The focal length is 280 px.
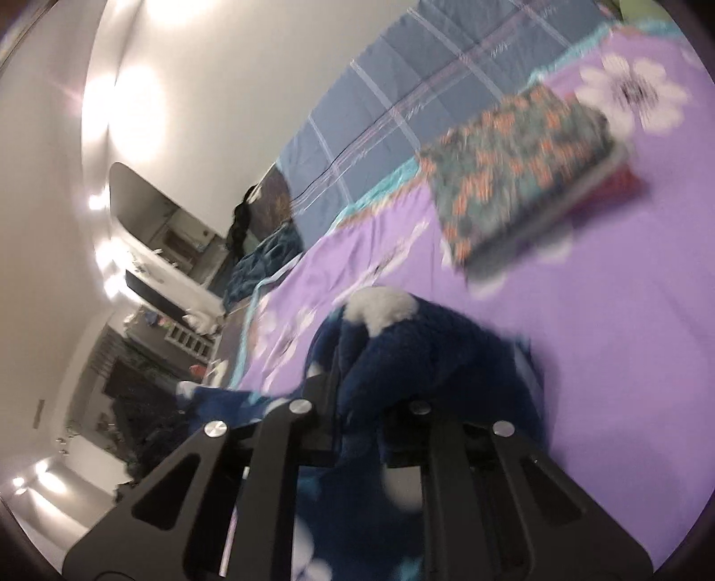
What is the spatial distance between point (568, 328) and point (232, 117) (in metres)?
1.604

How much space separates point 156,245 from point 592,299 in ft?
14.014

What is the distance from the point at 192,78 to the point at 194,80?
0.024 metres

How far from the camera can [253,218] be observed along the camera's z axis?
1433mm

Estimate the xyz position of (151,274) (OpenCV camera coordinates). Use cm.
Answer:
(-268.7, -12.0, 282.5)

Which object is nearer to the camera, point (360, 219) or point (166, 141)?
point (360, 219)

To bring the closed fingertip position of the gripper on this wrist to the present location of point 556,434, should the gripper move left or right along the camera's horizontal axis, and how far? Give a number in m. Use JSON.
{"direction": "right", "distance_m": 0.130}

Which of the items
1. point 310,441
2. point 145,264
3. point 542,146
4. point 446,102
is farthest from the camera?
point 145,264

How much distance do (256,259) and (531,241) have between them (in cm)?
126.9

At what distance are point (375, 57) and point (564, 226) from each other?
93.3 centimetres

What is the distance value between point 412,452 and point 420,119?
89.8 cm

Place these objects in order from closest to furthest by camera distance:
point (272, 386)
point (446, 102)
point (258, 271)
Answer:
1. point (272, 386)
2. point (446, 102)
3. point (258, 271)

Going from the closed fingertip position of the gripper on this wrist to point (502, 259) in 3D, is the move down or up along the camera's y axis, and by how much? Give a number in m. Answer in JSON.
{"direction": "up", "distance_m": 0.061}

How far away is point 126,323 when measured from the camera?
335.3 cm

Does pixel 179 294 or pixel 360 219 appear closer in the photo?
pixel 360 219

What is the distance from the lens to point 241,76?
0.978m

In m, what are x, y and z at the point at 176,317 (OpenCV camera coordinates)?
(-2.811, 0.519, 3.551)

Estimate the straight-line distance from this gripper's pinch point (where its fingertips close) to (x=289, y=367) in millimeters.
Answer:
466

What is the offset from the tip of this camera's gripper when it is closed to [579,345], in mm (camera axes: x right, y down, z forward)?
(157, 7, 17)

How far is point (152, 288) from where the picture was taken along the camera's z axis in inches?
122.24

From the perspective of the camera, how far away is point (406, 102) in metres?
0.746

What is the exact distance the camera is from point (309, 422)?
0.074m

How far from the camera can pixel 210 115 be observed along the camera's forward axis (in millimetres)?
1166

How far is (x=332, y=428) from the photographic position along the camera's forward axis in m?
0.073

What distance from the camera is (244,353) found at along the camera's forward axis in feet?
2.887

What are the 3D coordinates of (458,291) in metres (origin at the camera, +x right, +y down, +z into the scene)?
(0.109, 0.008, 0.285)

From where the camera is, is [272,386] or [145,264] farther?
[145,264]
